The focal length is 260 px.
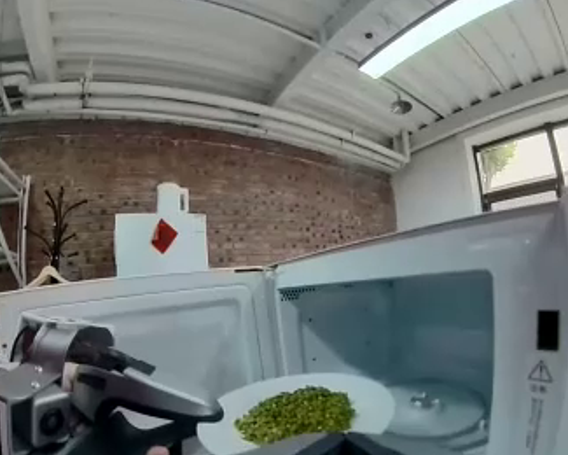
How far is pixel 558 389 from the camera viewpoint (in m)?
0.067

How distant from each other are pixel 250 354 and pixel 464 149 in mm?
3207

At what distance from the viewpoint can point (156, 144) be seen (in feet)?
7.286

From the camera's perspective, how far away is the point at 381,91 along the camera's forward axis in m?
2.235

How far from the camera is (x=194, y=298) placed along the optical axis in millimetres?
302

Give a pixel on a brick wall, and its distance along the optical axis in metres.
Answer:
(292, 219), 2.615 metres

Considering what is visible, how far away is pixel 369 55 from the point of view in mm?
1688

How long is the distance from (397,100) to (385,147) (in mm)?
610

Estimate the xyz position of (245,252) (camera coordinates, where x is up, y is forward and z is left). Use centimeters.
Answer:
(-21.0, 230.7, 33.1)

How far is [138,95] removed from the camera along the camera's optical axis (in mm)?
2077

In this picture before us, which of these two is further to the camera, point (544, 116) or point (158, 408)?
point (544, 116)

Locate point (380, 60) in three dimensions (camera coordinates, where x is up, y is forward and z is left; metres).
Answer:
(1.182, 1.686, -0.591)

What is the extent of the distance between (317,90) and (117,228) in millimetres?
1843

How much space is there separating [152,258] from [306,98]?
174.0cm

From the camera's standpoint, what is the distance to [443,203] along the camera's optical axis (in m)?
2.758

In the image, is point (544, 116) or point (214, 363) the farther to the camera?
point (544, 116)

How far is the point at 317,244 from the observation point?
266.4 cm

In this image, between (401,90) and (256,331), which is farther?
(401,90)
